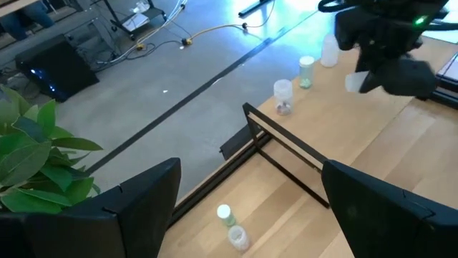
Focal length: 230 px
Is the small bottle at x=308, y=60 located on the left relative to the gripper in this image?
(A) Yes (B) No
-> B
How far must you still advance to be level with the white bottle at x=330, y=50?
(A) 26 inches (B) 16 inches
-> B
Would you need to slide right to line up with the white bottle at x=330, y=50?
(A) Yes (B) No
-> A
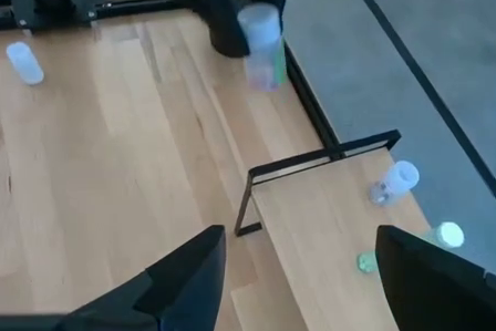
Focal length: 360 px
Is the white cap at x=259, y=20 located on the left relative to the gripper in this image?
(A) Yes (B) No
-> A
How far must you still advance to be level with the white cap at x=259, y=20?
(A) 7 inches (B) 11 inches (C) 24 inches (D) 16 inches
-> A
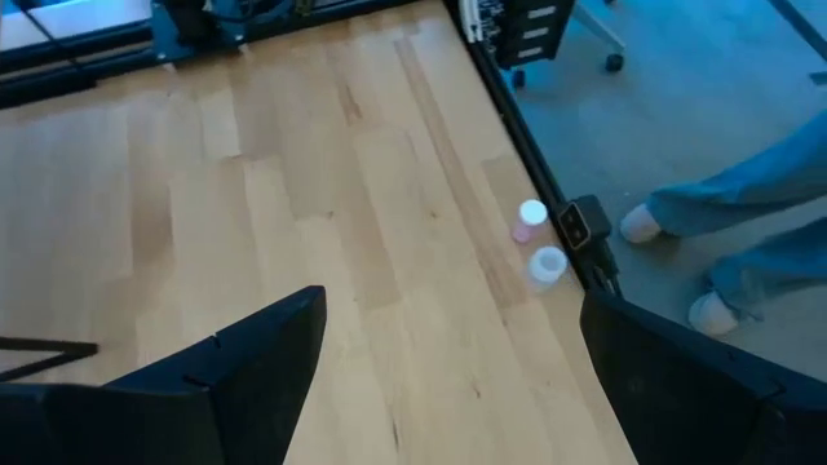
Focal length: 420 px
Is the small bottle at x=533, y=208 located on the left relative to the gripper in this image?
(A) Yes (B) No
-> B
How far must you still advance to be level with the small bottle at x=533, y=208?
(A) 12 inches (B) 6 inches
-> A
